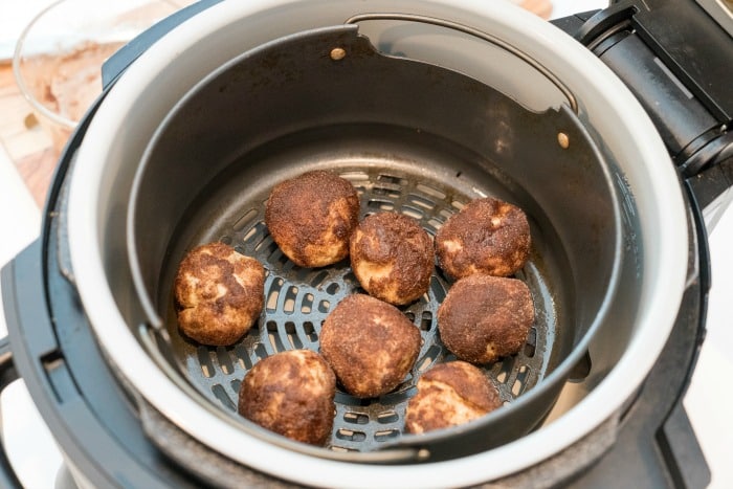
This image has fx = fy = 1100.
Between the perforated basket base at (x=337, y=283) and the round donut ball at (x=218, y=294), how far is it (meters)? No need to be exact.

0.07 meters

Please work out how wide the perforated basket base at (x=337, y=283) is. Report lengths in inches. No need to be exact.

7 inches

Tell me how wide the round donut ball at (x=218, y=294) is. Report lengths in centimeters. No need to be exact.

5 centimeters

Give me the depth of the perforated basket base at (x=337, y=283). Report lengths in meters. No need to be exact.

0.54 meters

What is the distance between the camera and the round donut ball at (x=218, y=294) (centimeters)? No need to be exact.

50 centimeters

